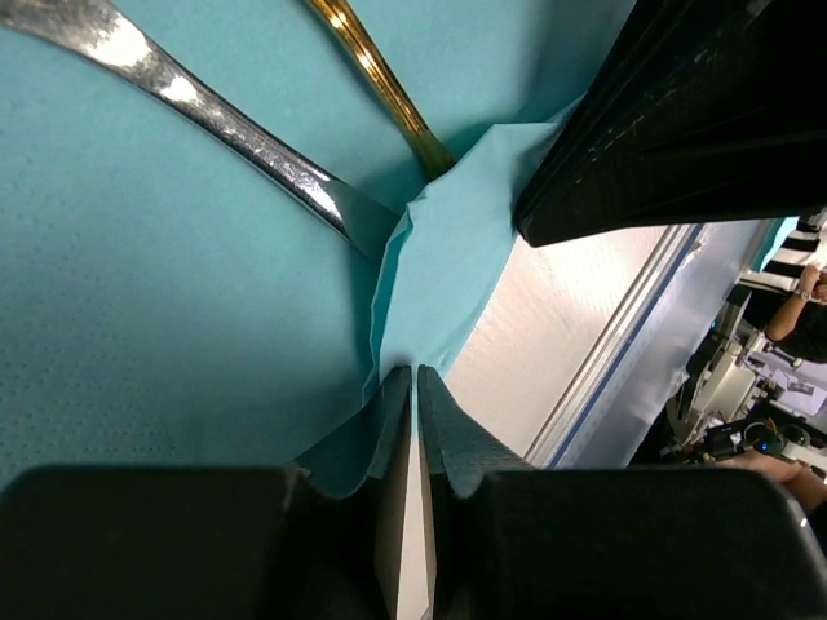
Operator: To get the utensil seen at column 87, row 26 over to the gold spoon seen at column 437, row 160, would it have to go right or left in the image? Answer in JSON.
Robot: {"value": "right"}
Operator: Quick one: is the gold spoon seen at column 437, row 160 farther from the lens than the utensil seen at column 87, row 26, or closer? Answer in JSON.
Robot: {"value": "farther"}
